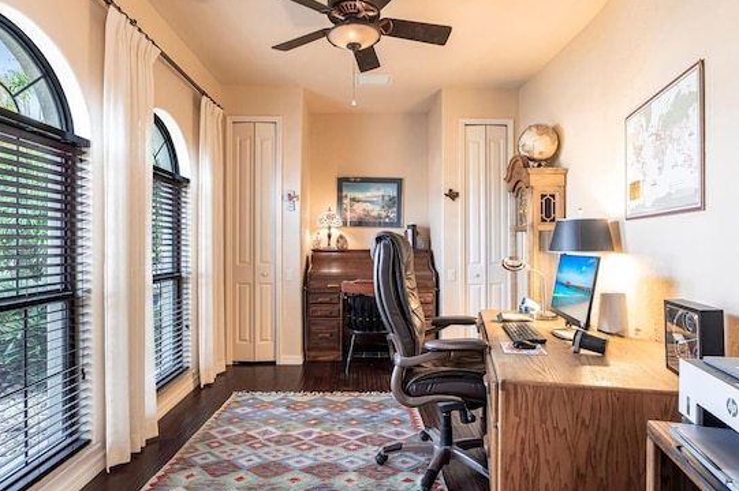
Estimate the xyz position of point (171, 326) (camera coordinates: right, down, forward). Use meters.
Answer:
(-1.61, 0.66, 3.45)

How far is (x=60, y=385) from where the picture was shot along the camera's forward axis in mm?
2139

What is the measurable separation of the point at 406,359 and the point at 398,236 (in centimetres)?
62

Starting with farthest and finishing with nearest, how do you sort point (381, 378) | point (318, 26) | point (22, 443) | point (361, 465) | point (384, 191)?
point (384, 191), point (381, 378), point (318, 26), point (361, 465), point (22, 443)

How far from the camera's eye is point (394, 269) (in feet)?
6.92

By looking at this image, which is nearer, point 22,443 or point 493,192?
point 22,443

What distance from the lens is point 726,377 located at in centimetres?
99

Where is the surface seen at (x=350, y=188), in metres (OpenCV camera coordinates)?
(-0.24, -0.71, 5.16)

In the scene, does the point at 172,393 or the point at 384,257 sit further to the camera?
the point at 172,393

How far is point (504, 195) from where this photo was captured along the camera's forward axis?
4361 mm

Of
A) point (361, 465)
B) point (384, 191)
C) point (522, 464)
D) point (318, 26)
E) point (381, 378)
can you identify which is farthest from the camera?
point (384, 191)

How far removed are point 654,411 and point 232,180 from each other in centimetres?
392

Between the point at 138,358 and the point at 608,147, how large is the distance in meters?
3.19

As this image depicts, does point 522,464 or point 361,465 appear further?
point 361,465

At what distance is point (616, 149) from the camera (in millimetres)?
2550

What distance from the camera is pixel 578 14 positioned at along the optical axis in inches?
111

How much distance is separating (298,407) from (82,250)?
1.84 m

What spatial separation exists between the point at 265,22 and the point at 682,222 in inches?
112

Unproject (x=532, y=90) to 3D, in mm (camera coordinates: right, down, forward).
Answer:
(1597, -1525, 4024)

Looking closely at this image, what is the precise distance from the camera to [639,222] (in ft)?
7.49

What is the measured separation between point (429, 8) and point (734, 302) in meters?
2.37

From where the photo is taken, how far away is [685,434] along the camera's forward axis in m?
1.06

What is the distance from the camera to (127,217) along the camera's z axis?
7.78 ft
